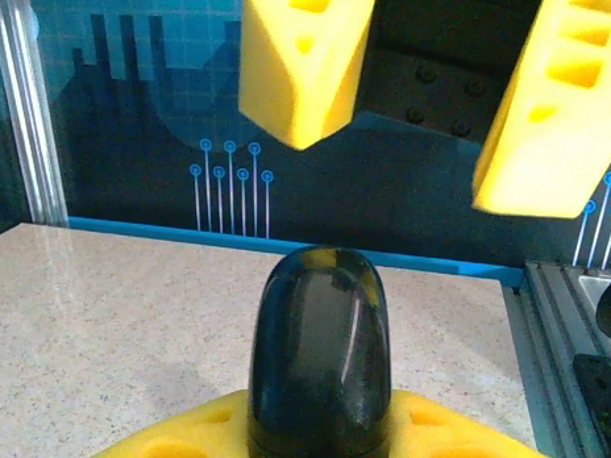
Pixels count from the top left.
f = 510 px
(1) Which one is less deep in the scene, the charging case at [318, 382] or the point at [148, 336]?
(A) the charging case at [318, 382] (B) the point at [148, 336]
Solution: (A) the charging case at [318, 382]
(2) I'm trying to tell which is farther from the camera, the point at [553, 440] or the point at [25, 190].
(A) the point at [553, 440] (B) the point at [25, 190]
Solution: (B) the point at [25, 190]
(3) Which has the lower depth value, the point at [327, 50] or the point at [377, 431]?
(A) the point at [327, 50] (B) the point at [377, 431]
Solution: (B) the point at [377, 431]
(4) Which is further into the scene, the point at [431, 179] or the point at [323, 358]?
(A) the point at [431, 179] (B) the point at [323, 358]
Solution: (A) the point at [431, 179]
